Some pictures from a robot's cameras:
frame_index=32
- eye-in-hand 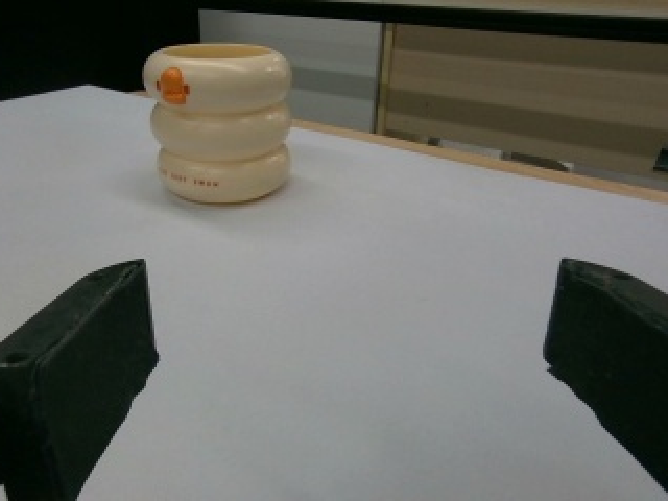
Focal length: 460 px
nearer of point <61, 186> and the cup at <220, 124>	the cup at <220, 124>
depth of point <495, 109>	138 cm
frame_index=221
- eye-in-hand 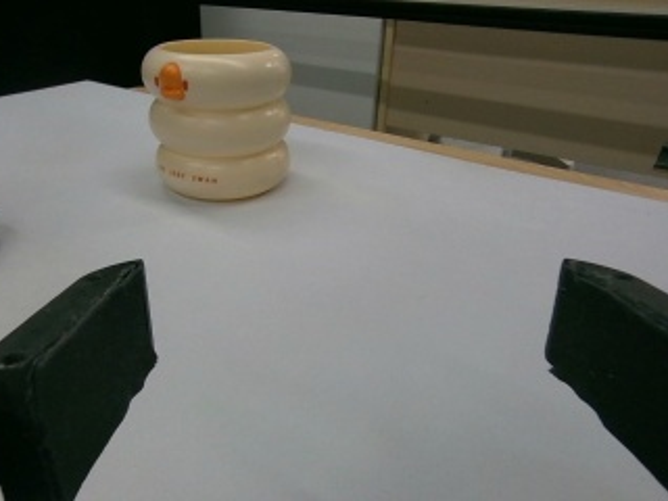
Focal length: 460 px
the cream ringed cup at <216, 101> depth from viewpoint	28 cm
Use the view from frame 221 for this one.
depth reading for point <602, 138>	129 cm
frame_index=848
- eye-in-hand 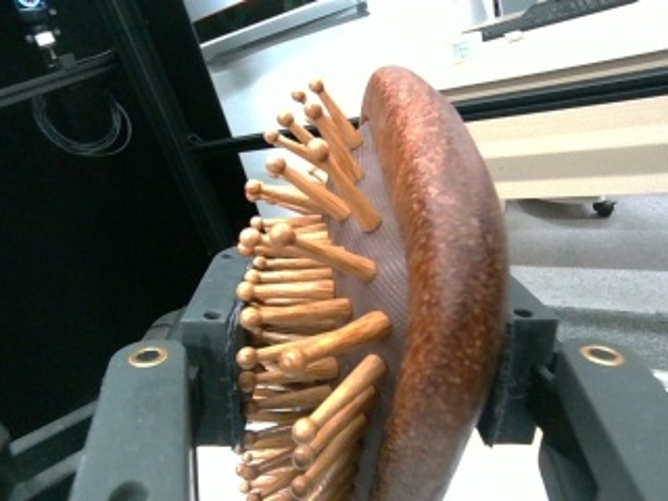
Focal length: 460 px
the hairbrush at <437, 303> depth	6 cm
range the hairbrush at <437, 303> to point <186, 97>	141 cm
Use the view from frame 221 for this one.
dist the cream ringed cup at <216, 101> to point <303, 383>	19 cm
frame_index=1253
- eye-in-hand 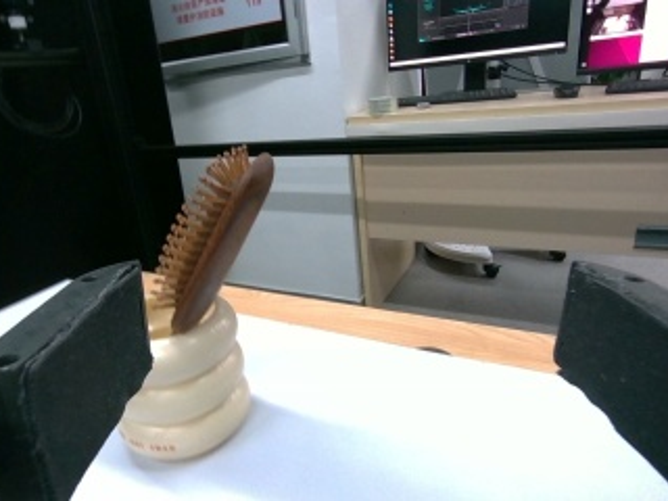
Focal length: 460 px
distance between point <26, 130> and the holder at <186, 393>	142 cm
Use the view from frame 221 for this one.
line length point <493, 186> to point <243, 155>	20 cm
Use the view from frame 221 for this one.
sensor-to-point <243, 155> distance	31 cm
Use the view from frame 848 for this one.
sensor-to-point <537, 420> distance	8 cm
